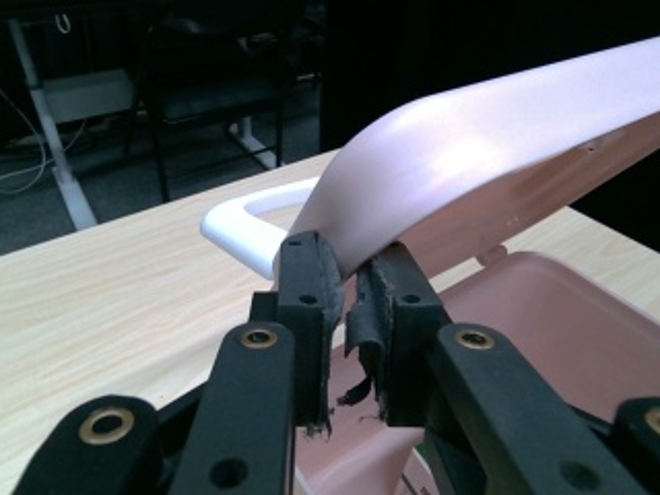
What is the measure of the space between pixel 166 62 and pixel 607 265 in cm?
116.4

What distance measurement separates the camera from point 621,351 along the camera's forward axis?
0.916 feet

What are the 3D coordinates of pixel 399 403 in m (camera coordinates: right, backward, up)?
(0.012, -0.080, -0.027)

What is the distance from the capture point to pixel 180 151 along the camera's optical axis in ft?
6.205

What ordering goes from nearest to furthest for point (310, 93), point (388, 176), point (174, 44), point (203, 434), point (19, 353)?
point (203, 434)
point (388, 176)
point (19, 353)
point (174, 44)
point (310, 93)

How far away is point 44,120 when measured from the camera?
1406 millimetres

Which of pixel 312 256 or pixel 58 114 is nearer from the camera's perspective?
pixel 312 256

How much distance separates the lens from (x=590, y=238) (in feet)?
1.743

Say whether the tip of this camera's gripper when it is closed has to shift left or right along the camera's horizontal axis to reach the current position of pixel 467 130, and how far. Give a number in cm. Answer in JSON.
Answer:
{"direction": "right", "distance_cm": 2.5}

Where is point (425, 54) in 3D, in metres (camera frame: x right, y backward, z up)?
(0.210, -1.001, 0.426)

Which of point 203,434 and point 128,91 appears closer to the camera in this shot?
point 203,434

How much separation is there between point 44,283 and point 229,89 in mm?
1071

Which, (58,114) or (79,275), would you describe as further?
(58,114)

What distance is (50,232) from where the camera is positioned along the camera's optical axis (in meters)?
1.422

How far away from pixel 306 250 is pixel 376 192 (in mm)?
20

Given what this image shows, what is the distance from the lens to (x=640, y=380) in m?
0.276

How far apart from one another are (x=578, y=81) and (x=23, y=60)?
1.613 metres

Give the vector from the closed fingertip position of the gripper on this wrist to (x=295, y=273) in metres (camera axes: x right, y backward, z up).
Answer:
(-0.009, 0.024, -0.003)

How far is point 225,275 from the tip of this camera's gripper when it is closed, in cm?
35.0

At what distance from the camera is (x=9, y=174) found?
5.440ft

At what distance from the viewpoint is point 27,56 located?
1279mm

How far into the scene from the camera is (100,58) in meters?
1.737

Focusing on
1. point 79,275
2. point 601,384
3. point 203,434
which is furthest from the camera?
point 79,275

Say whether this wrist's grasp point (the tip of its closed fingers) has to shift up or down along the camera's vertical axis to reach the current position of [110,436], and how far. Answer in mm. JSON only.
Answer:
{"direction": "down", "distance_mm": 21}

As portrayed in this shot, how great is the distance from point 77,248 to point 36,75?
120.1cm

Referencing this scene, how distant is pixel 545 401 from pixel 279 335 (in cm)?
3.8

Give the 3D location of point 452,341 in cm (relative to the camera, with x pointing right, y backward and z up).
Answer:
(1.9, -7.1, -1.5)
